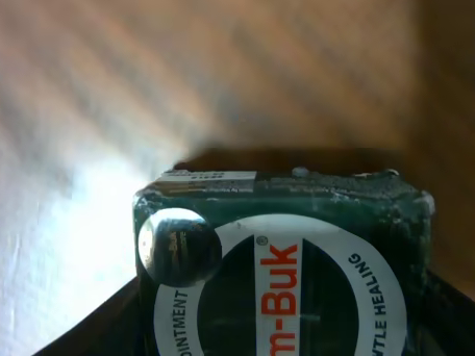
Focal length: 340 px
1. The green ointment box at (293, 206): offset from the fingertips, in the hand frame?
5 millimetres right, 38 millimetres up, 17 millimetres back
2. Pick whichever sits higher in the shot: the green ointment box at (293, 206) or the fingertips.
the green ointment box at (293, 206)
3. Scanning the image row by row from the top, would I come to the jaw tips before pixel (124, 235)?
no
